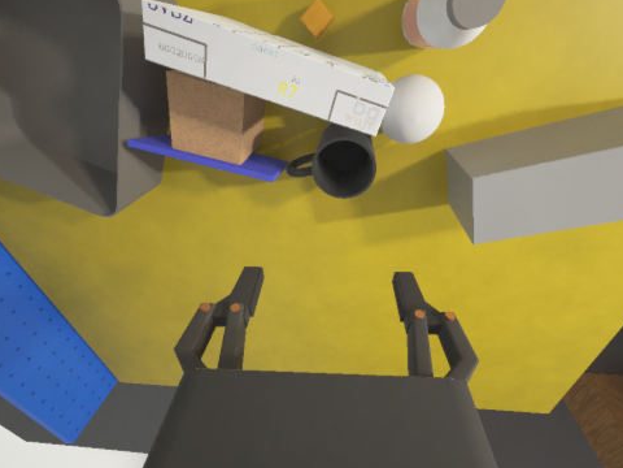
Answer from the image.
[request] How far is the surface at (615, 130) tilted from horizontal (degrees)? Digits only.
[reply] 90
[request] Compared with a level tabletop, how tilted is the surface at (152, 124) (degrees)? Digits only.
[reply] 90
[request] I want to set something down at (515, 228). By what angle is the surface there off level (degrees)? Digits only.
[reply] 0
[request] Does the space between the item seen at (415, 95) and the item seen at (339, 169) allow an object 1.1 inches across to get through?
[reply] No.
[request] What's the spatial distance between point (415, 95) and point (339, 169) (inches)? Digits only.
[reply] 5.3
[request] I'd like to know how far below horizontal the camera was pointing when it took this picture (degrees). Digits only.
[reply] 54
